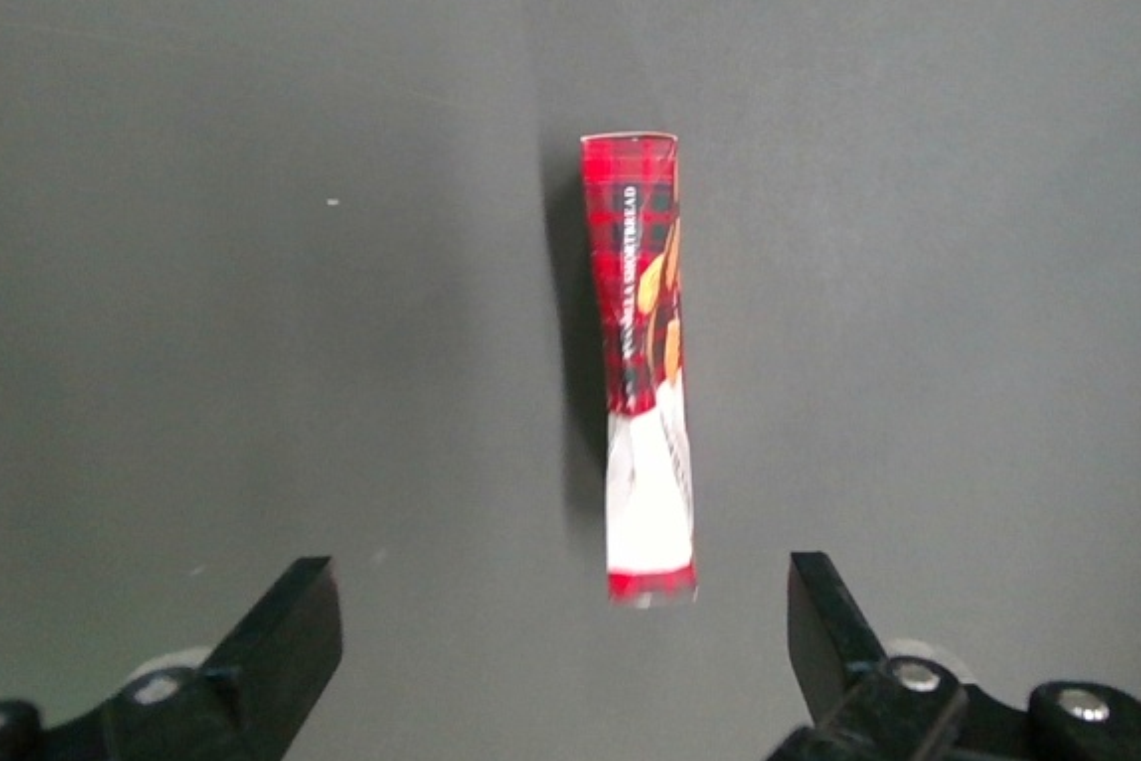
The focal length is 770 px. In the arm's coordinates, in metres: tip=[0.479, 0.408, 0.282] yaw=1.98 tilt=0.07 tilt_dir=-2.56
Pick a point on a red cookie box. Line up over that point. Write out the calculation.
Red cookie box: pixel (647, 366)
Spot straight below the gripper: (596, 355)
Offset right in the picture ≈ 0.025 m
Offset up in the picture ≈ 0.011 m
Picture right, in the arm's axes = (cos(yaw), sin(yaw)) = (cos(1.98), sin(1.98)) = (-0.398, 0.917)
Picture up, in the arm's axes = (-sin(yaw), cos(yaw)) = (-0.917, -0.398)
Move = offset right · picture right + offset up · picture up = 0.025 · (-0.398, 0.917) + 0.011 · (-0.917, -0.398) = (-0.020, 0.019) m
Goal = tip + move = (0.479, 0.408) + (-0.020, 0.019) = (0.459, 0.427) m
Distance to move = √((-0.020)² + 0.019²) = 0.028 m
Already lined up (within 0.02 m)? 0.028 ≥ 0.02, so no
